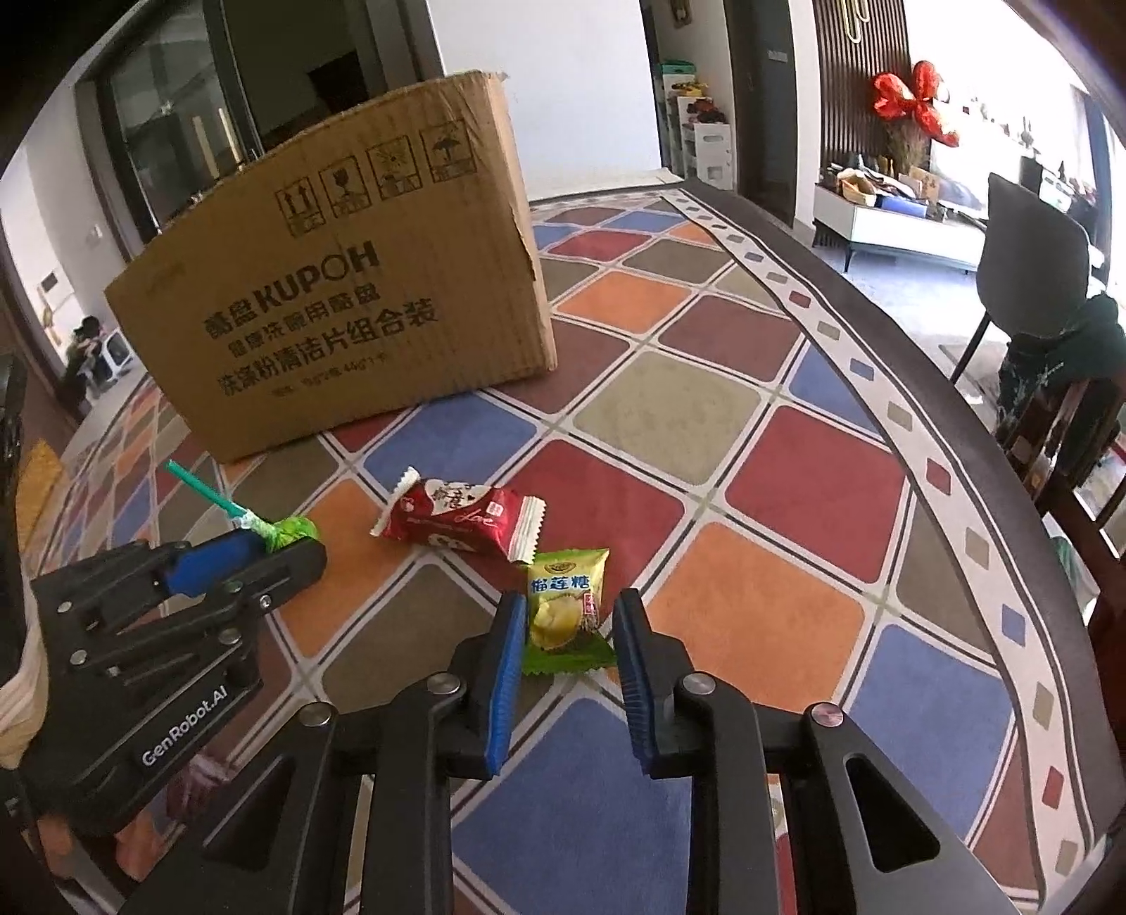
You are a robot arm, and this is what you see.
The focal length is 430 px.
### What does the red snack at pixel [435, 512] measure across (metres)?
0.023 m

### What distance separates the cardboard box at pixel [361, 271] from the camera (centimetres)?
15.0 cm

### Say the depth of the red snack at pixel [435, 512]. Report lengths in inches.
5.8 in

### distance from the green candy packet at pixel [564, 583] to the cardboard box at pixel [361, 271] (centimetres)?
14.8 cm

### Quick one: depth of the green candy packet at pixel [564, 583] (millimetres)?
116 mm

